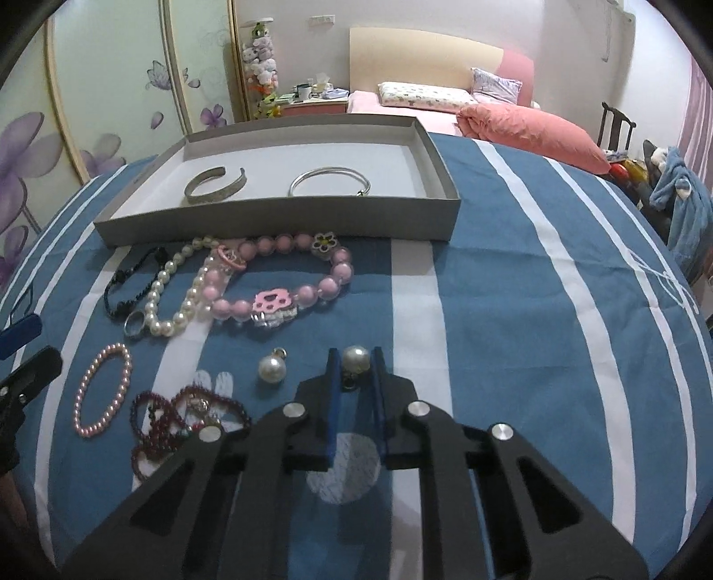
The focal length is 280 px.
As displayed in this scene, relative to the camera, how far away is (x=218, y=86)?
1.333 m

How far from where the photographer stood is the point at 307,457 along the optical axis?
62mm

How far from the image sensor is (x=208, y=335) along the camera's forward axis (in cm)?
13.9

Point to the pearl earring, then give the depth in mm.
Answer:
[355, 359], 123 mm

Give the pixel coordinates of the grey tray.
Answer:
[276,223]

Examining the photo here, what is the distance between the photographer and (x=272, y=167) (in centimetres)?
26.3

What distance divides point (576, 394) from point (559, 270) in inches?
3.97

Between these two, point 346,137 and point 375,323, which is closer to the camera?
point 375,323

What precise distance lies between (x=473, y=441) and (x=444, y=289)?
107mm

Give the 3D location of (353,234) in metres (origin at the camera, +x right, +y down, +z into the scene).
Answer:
(-0.001, -0.038, 0.181)

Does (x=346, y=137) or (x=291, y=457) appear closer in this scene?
(x=291, y=457)

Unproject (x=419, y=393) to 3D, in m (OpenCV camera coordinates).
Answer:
(0.030, 0.048, 0.120)

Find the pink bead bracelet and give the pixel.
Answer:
[285, 277]

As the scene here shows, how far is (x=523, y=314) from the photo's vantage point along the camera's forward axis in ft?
0.479

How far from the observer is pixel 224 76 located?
1.360 m

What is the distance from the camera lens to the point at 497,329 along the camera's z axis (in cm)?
14.0

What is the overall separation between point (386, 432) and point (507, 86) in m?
2.393

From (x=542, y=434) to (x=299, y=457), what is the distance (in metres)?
0.119

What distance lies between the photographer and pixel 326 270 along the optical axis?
16.9 centimetres

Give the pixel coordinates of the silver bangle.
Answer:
(329,180)

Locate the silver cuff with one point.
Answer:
[215,184]

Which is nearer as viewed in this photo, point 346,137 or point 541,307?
point 541,307
